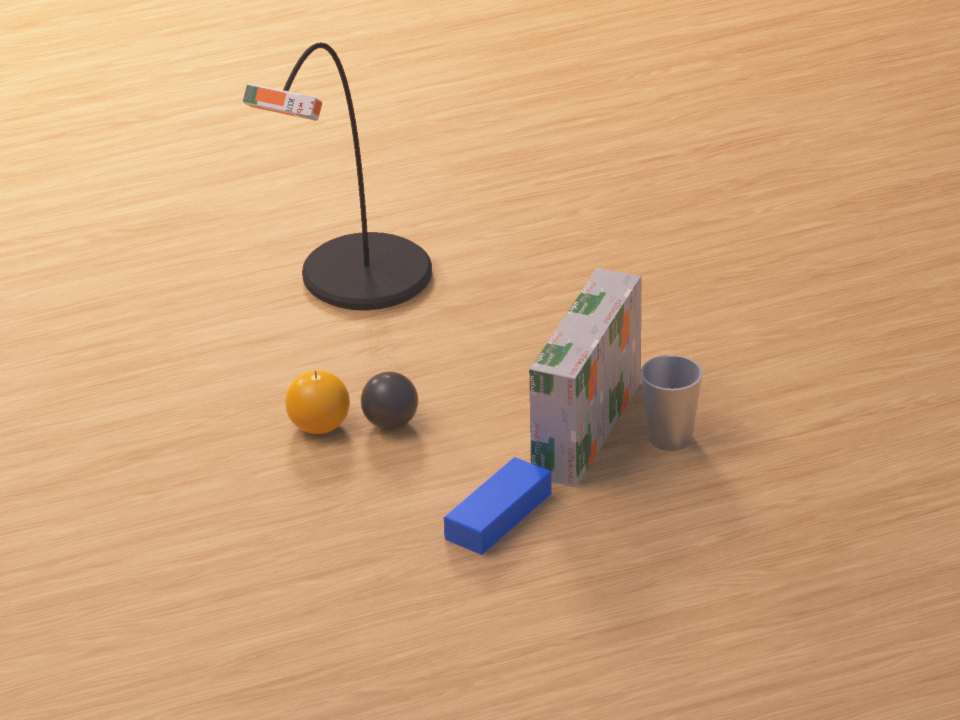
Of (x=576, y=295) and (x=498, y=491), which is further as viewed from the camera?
(x=576, y=295)

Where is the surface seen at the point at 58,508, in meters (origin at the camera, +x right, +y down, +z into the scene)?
(-0.495, 0.174, 3.805)

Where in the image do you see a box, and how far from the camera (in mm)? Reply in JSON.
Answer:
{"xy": [586, 375], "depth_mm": 3764}

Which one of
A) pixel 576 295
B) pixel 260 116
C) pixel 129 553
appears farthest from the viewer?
pixel 260 116

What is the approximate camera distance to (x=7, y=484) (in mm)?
3846

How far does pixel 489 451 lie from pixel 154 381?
0.444 metres

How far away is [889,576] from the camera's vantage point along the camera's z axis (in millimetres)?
3666

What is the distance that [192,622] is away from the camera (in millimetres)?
3626

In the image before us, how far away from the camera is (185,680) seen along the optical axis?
11.627 feet

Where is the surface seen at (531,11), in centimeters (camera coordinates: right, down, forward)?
(7.6, -51.3, 477.5)

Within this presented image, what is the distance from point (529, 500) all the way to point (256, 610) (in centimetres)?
35.3

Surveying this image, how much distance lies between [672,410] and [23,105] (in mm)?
1227

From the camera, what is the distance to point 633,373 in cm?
394.9

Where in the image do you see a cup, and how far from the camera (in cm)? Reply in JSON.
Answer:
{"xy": [671, 400], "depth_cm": 381.8}

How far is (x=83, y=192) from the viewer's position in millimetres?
4385

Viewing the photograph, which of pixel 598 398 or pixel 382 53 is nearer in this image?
pixel 598 398

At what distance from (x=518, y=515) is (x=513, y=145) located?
0.852 metres

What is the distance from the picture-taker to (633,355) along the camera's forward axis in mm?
3933

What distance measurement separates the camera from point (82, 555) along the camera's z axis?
3.730 meters
